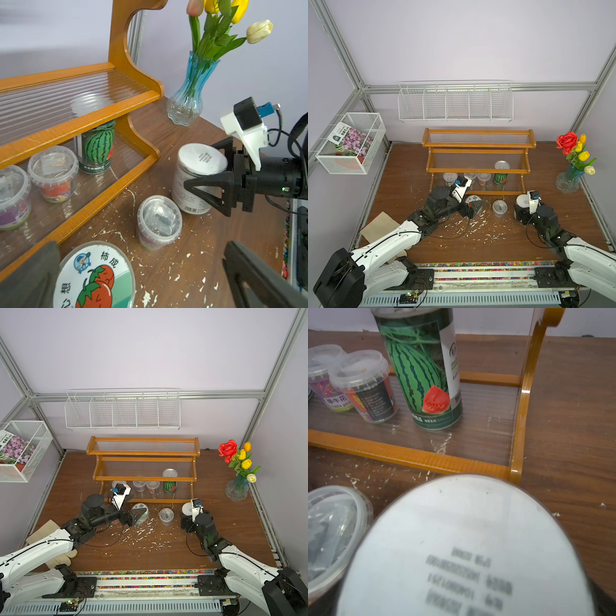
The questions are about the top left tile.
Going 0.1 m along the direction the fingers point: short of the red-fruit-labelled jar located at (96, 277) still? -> no
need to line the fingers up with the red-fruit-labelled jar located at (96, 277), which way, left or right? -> left
